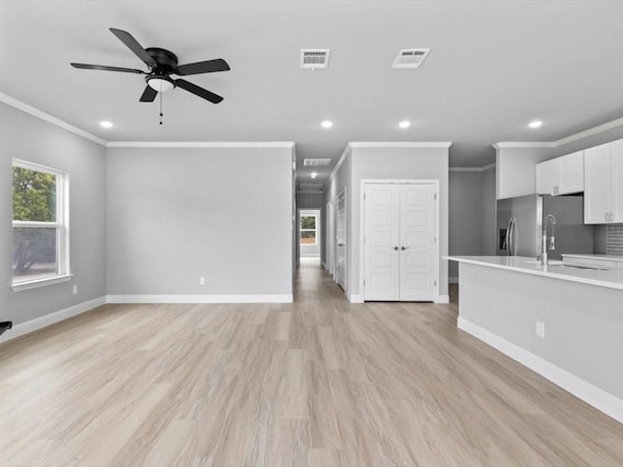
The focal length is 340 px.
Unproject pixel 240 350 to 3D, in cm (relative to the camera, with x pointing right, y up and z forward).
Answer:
(-72, -118, 337)

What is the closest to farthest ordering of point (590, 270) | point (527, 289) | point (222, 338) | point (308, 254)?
point (590, 270)
point (527, 289)
point (222, 338)
point (308, 254)

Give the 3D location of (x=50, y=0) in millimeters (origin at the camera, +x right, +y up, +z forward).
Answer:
(-1709, 1529, 2137)

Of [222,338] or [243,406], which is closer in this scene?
[243,406]

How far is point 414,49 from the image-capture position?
110 inches

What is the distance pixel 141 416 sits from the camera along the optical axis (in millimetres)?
2147

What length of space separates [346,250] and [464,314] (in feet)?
8.10

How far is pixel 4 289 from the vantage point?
3573 mm

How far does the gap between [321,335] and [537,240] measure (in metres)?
3.42

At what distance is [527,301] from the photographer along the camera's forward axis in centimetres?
312

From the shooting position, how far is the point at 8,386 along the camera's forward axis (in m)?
2.52

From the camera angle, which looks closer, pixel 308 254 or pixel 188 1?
pixel 188 1

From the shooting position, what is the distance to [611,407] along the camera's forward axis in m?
2.28

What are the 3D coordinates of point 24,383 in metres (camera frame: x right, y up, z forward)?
(-2.29, -1.19, 2.59)

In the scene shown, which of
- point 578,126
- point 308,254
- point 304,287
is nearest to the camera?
point 578,126

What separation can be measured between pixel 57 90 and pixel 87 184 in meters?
1.88

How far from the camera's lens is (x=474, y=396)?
2.48 meters

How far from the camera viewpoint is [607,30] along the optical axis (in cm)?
257

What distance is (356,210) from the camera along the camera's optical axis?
5764mm

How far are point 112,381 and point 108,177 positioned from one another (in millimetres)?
3962

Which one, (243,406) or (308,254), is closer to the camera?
(243,406)

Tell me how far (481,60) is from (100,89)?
12.3ft

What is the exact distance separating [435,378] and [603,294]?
1.32 metres
